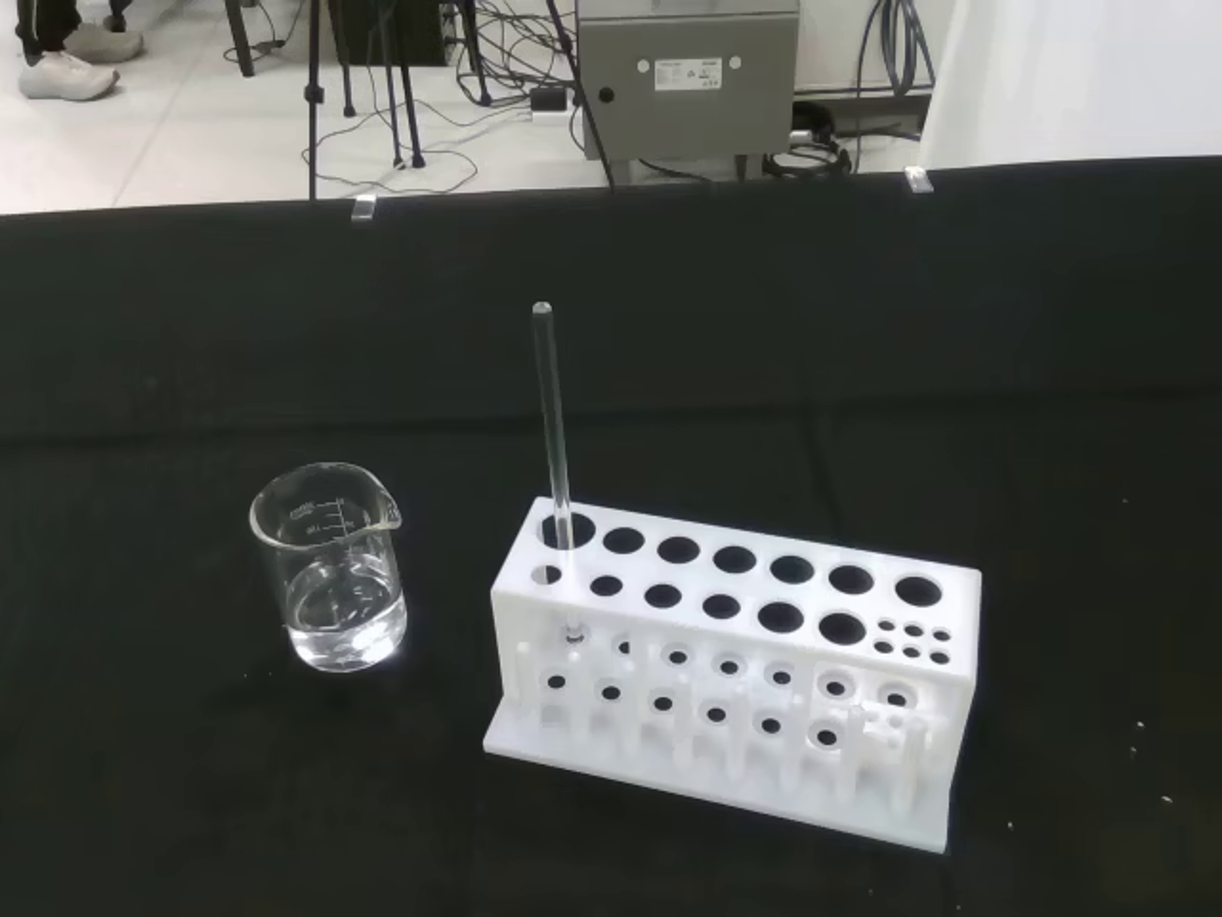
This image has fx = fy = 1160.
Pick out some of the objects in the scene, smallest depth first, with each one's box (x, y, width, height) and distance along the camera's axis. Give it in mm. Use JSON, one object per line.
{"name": "glass stirring rod", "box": [533, 302, 49, 342], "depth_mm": 463}
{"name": "white test tube rack", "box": [485, 499, 496, 353], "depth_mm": 550}
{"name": "glass beaker", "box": [250, 462, 157, 210], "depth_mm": 647}
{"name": "gray metal box", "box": [579, 0, 221, 160], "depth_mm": 2406}
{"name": "beige shoe", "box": [19, 52, 99, 49], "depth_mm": 3121}
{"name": "beige shoe", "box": [65, 23, 80, 42], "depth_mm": 3362}

